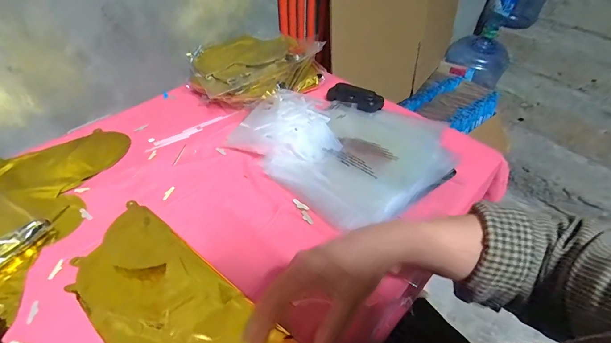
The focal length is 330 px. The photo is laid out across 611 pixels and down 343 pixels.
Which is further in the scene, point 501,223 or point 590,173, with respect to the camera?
point 590,173

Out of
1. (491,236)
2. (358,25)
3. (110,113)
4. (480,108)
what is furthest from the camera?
(480,108)

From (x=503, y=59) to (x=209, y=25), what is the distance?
1234 mm

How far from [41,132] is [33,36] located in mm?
168

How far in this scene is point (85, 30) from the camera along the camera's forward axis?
0.537 metres

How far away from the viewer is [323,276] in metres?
0.266

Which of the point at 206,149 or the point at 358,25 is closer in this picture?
the point at 206,149

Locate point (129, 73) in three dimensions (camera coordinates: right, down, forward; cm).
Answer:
(-33.6, -18.8, 62.1)

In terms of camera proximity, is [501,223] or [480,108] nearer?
[501,223]

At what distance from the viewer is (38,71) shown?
1.723 feet

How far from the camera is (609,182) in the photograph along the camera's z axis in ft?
4.077

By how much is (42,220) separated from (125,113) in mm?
268

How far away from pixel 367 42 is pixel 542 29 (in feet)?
2.398

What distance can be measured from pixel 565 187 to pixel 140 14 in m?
1.527

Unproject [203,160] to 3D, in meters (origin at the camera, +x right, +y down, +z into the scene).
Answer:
(-0.175, -0.019, 0.556)

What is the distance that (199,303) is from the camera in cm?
37.3

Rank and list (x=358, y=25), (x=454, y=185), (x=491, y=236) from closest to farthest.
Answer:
(x=491, y=236) → (x=454, y=185) → (x=358, y=25)

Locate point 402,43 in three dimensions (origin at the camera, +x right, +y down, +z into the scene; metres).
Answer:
(0.296, -0.393, 0.998)

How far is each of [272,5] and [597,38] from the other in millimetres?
1343

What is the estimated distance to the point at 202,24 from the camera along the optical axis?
680 millimetres

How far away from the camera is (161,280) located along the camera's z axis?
39.2 cm

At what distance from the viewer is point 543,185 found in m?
1.299

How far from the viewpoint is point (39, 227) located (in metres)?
0.448
